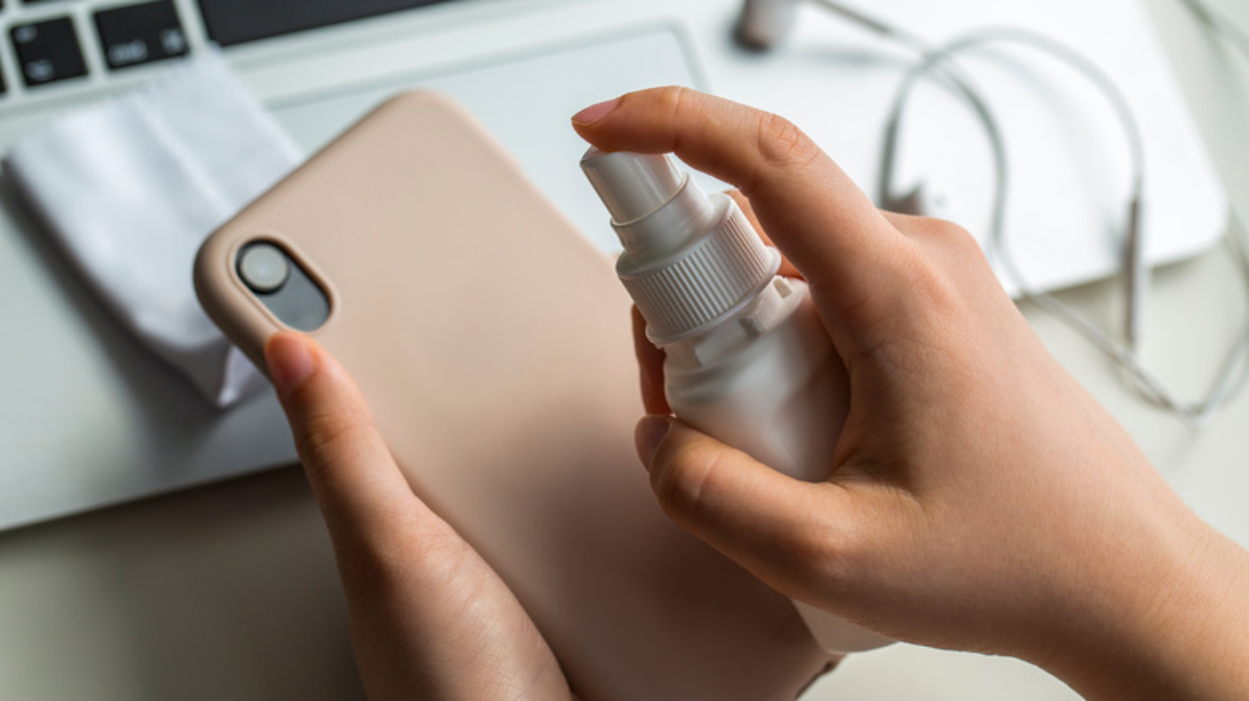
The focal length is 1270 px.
Q1. What's the biggest dimension of the laptop trackpad at <526, 103> in inches?
A1. Best guess, 4.1 inches.

